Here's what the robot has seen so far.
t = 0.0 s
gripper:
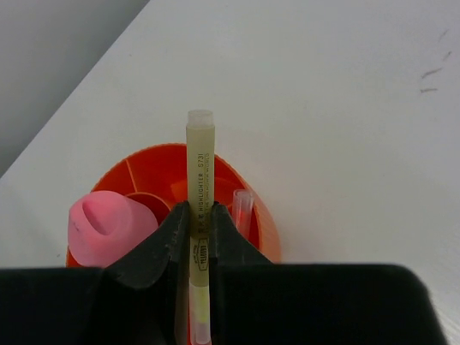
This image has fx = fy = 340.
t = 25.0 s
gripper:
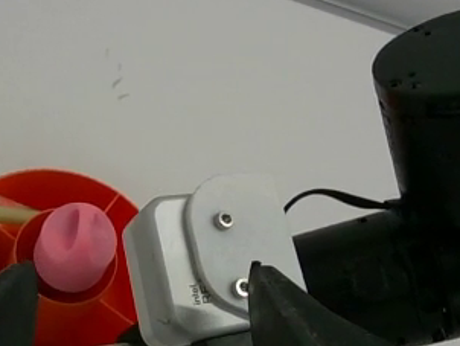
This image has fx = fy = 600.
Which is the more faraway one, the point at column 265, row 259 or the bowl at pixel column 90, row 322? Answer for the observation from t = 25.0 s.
The bowl at pixel column 90, row 322
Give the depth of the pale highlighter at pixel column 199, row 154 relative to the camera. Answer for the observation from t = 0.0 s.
~13.7 centimeters
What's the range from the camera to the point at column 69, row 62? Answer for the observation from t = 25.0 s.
~57.2 centimeters
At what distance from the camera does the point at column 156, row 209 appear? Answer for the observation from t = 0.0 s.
~20.9 centimeters
